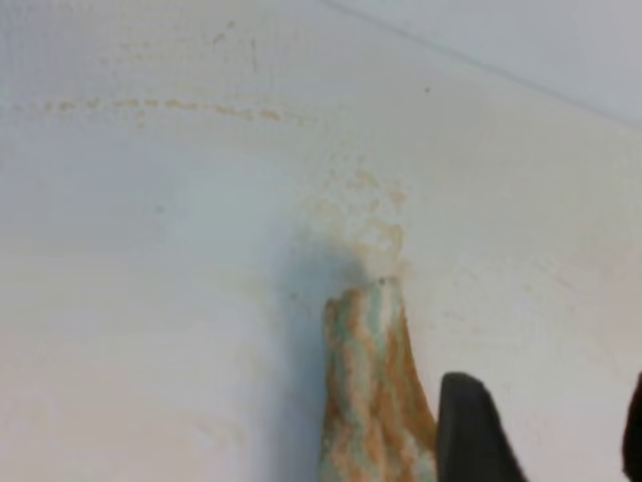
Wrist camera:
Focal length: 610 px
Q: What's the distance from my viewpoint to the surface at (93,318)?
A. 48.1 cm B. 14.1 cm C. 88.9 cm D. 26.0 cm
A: D
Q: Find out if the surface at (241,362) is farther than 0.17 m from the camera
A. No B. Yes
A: B
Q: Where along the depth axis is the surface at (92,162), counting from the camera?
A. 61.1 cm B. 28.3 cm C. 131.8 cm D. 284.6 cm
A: B
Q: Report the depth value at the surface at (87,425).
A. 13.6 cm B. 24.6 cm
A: B
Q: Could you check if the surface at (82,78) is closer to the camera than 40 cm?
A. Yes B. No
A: A
